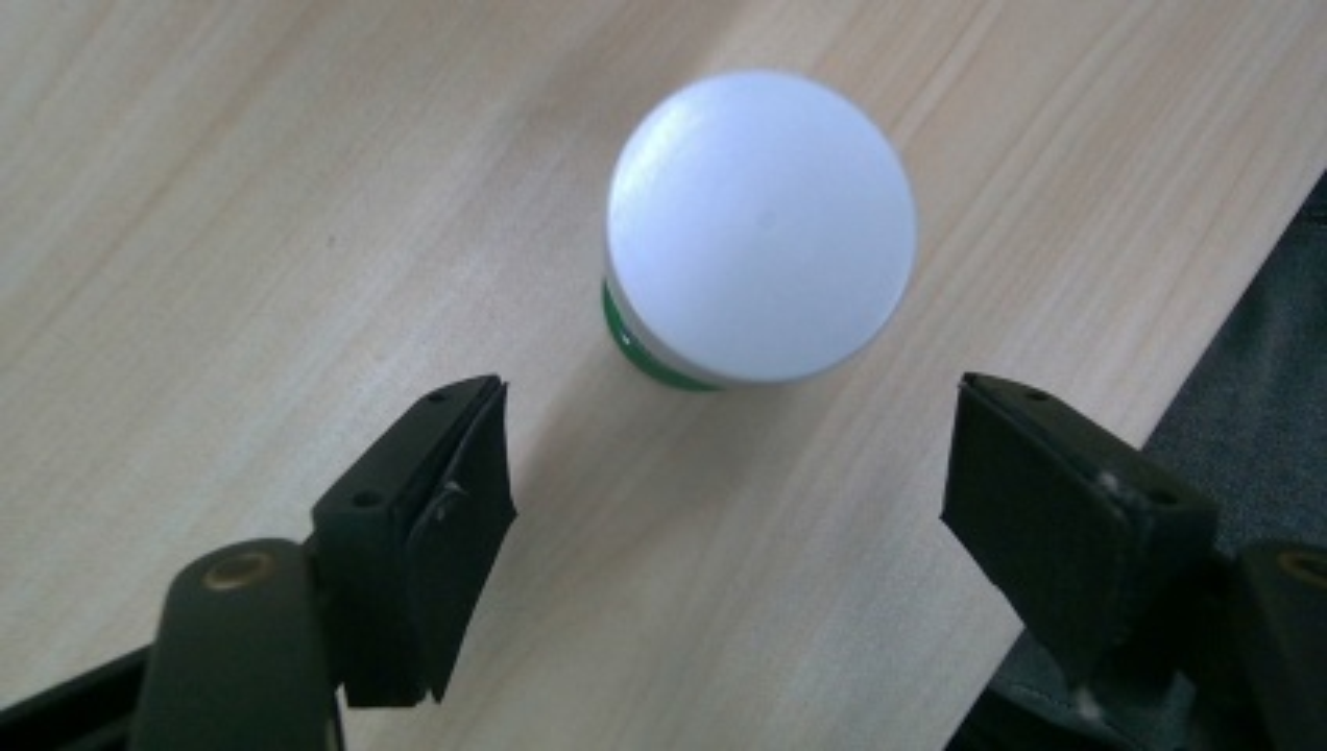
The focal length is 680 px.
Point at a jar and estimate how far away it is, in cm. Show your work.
Location: (758, 226)
Endpoints: (760, 70), (760, 383)
Apparent size = 383 − 70 = 313 px
Real size ≈ 4.0 cm
Distance = focal length × real size ÷ apparent size = 680 × 4.0 ÷ 313 = 8.7 cm
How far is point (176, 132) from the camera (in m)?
0.129
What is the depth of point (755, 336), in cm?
8.5
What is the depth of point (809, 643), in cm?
14.1
